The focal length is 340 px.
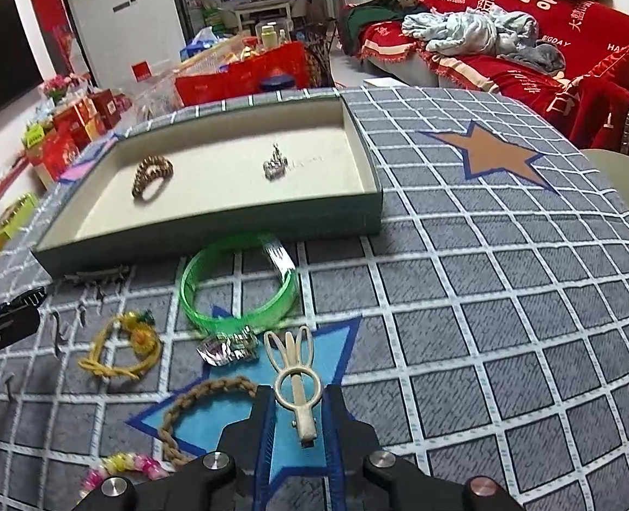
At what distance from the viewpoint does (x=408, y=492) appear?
0.183 ft

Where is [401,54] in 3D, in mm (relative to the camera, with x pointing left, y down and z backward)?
(-494, -1146, -1602)

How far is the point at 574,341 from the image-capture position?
15.7 centimetres

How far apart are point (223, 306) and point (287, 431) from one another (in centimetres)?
8.8

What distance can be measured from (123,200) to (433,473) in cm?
35.0

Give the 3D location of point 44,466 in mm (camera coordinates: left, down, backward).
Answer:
(163, 118, -121)

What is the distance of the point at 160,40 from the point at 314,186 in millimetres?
4837

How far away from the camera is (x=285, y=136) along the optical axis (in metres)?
0.356

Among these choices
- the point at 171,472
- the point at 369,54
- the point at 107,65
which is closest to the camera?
the point at 171,472

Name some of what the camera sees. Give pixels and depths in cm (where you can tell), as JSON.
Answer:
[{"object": "pastel bead string", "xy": [122, 467]}, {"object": "cream hair clip", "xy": [300, 388], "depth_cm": 12.9}]

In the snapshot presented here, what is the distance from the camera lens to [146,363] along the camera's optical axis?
0.168 metres

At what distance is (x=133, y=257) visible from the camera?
0.760 ft

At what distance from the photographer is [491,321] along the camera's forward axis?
174 mm

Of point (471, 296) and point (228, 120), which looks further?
point (228, 120)

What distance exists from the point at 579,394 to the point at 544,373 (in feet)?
0.089

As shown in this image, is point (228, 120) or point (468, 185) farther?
point (228, 120)

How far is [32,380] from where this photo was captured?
0.164 metres

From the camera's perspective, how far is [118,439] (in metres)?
0.138
